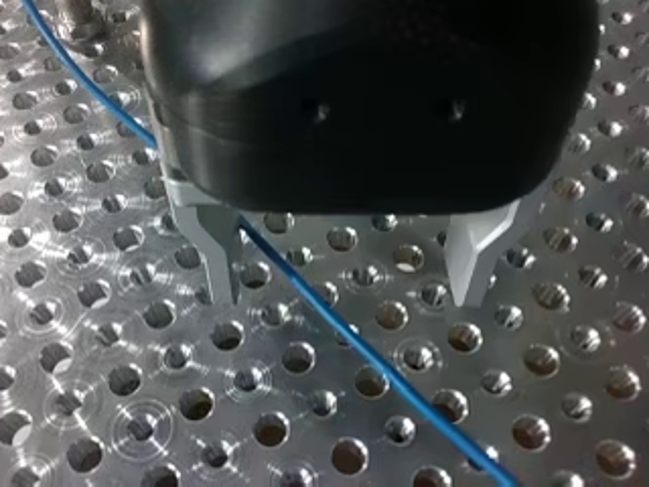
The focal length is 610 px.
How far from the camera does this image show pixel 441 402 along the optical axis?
16.0 centimetres

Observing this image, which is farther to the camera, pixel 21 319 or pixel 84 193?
pixel 84 193

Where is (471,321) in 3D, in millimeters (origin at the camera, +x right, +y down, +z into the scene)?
(40, 21, 169)

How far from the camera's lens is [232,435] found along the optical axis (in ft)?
0.495

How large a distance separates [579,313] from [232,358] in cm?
9.5

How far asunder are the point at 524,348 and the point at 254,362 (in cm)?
7.2

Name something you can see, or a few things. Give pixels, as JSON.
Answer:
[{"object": "blue cable", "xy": [351, 337]}]

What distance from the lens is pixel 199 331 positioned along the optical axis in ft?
0.545

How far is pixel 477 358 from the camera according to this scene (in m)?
0.163

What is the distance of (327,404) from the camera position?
157mm

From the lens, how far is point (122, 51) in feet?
0.741

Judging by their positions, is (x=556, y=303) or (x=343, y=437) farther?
(x=556, y=303)

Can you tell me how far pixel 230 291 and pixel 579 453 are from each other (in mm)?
96

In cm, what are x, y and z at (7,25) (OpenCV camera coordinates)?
(-12.1, -8.3, 23.4)

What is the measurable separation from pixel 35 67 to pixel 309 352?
0.486ft

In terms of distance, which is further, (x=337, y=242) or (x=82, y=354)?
(x=337, y=242)

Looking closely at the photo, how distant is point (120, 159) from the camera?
19.9 cm

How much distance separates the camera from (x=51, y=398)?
15.5 centimetres
